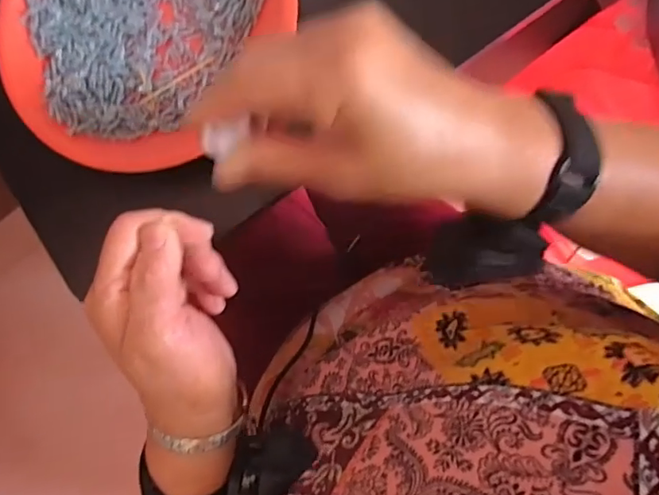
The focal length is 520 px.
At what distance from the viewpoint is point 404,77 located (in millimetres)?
208

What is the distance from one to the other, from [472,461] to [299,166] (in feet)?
0.477

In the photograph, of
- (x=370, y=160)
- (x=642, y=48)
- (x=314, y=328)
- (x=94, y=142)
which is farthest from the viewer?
(x=642, y=48)

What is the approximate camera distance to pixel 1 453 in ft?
3.494

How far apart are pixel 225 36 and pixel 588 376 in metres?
0.284

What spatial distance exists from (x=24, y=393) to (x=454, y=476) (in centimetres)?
111.6

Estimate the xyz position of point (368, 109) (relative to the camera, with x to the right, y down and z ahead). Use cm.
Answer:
(1.4, -5.3, 19.6)

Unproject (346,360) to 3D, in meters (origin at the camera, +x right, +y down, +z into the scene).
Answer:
(0.009, 0.072, 0.338)

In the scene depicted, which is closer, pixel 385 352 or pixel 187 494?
pixel 187 494

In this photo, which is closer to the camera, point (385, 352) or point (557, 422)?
point (557, 422)

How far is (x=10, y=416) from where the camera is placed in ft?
3.499

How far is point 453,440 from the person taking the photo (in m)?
0.239

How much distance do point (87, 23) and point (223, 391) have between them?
0.261 meters

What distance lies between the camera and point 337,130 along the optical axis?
8.02 inches

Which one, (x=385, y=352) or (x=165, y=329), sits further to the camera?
(x=385, y=352)

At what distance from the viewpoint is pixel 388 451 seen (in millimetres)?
252

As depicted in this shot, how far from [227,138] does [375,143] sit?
7.1 cm

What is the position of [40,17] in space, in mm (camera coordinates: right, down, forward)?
(-196, -155, 329)

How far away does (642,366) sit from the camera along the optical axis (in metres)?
0.225

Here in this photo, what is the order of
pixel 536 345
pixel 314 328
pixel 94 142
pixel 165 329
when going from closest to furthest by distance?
pixel 165 329, pixel 536 345, pixel 94 142, pixel 314 328

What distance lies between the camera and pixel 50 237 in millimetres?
345

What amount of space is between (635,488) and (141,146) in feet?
0.997

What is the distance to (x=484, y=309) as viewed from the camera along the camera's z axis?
0.321 m
